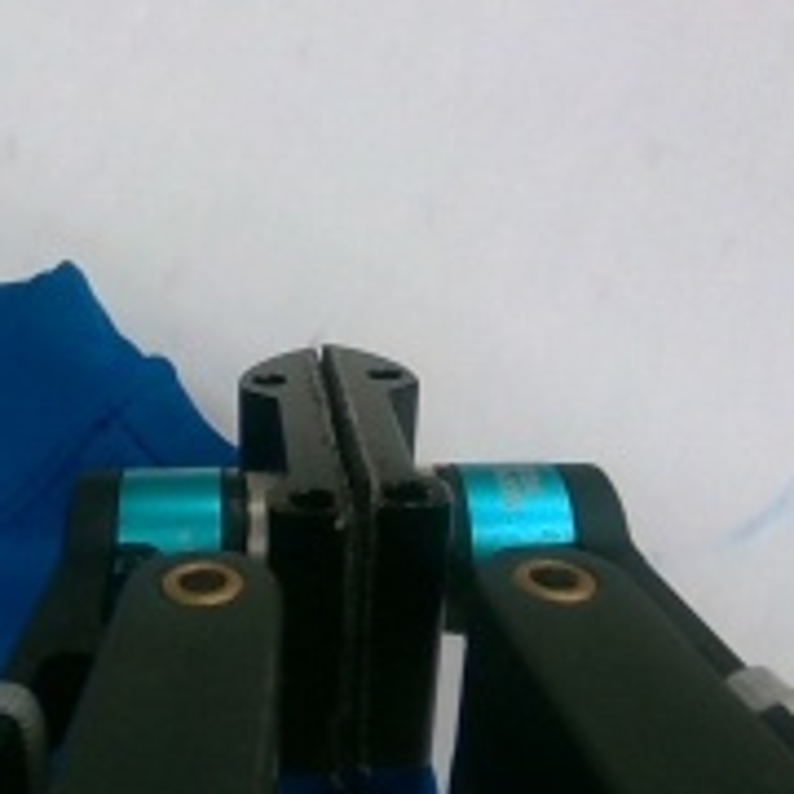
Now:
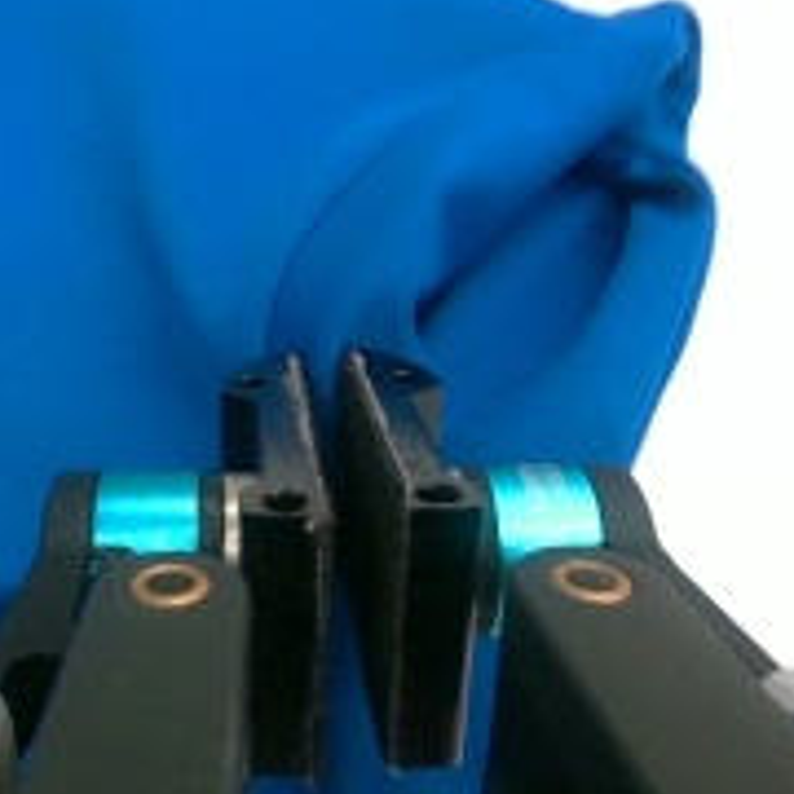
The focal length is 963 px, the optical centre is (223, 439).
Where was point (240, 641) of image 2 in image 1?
on the gripper
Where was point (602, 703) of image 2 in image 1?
on the gripper
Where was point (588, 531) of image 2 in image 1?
on the gripper
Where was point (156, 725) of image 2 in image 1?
on the gripper
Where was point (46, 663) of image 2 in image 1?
on the gripper
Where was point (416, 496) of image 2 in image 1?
on the gripper
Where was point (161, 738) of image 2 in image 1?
on the gripper
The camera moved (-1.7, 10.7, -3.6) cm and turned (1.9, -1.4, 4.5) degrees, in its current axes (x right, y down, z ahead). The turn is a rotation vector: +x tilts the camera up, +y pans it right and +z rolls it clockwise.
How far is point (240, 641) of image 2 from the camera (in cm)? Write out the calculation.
In image 1: it moves with the camera, so can't triangulate
Depth by eye ~ 6.5 cm
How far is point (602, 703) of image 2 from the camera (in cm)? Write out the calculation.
In image 1: it moves with the camera, so can't triangulate
Depth by eye ~ 5.8 cm
